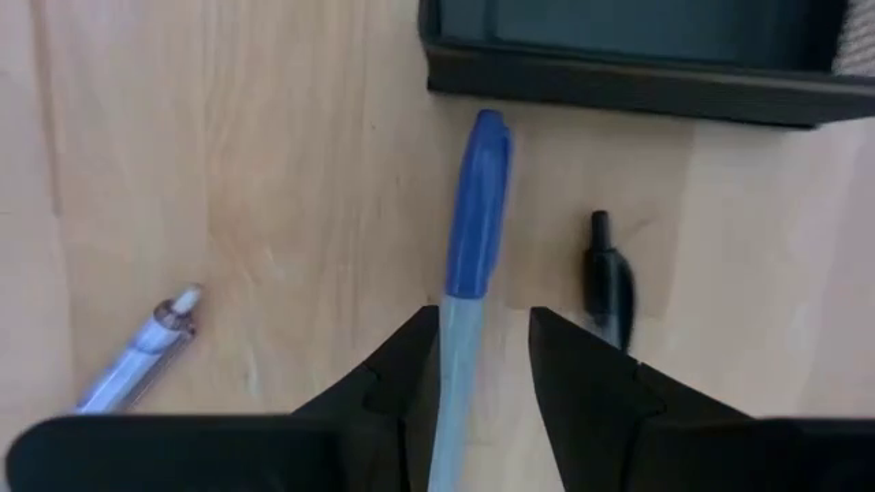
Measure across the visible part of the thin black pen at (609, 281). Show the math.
Actual size: about 1.4 cm
Edges: (584, 281), (633, 281)
Size in the image = 633 - 584 = 49 px
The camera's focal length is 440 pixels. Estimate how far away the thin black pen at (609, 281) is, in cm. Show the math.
Depth = focal length * actual size / size in the image = 440 * 1.4 / 49 = 12.6 cm
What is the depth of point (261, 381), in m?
0.146
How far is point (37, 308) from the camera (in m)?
0.144
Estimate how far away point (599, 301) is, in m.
0.132
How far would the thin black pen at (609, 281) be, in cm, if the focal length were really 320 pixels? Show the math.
Depth = focal length * actual size / size in the image = 320 * 1.4 / 49 = 9.1 cm
